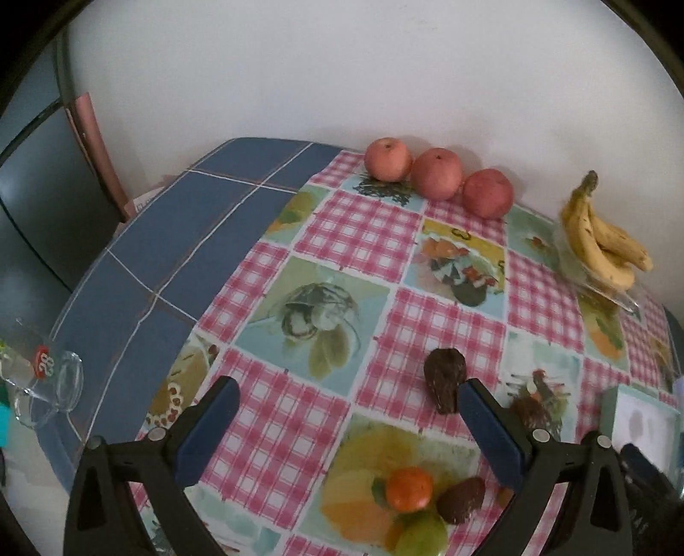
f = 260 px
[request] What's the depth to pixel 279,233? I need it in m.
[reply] 0.295 m
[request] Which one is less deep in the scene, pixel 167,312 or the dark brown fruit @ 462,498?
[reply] The dark brown fruit @ 462,498
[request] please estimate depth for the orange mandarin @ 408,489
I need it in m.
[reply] 0.142 m
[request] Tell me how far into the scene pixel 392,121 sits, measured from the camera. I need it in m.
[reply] 0.351 m
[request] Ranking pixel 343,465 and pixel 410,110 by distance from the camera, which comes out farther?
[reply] Pixel 410,110
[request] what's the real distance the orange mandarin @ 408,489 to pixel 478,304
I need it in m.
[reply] 0.188 m
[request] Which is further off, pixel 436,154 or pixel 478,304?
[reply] Pixel 436,154
